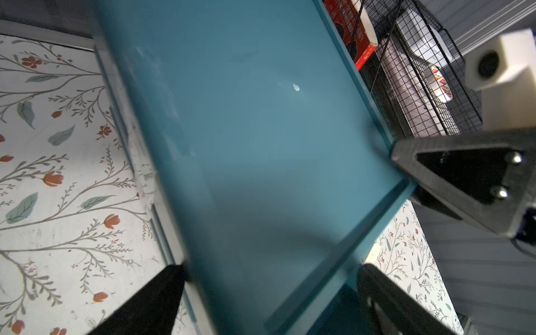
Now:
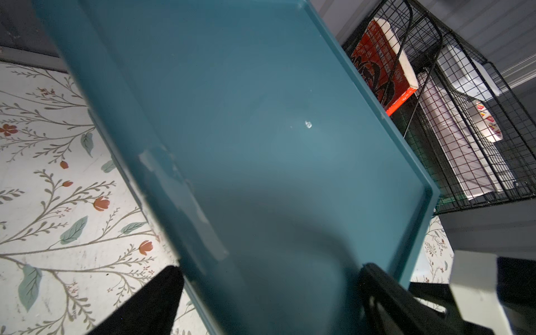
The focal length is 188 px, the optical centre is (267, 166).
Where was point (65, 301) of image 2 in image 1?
[22, 281]
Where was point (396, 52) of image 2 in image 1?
[358, 9]
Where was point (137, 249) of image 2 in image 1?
[102, 223]
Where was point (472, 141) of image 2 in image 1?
[427, 101]
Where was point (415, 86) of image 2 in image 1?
[375, 43]
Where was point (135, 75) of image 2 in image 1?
out of view
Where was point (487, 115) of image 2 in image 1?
[441, 78]
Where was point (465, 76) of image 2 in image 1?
[421, 39]
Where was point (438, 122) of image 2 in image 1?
[399, 86]
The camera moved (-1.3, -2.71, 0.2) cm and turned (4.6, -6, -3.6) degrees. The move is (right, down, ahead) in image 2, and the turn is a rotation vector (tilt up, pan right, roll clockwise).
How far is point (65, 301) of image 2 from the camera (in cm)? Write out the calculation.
Same point in image 1: (22, 281)
Lens distortion: small, but non-square pixels can throw off triangulation
Depth ≈ 19.3 cm
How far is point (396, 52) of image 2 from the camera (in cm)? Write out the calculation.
Same point in image 1: (358, 9)
Lens distortion: small, but non-square pixels can throw off triangulation
Depth ≈ 26.8 cm
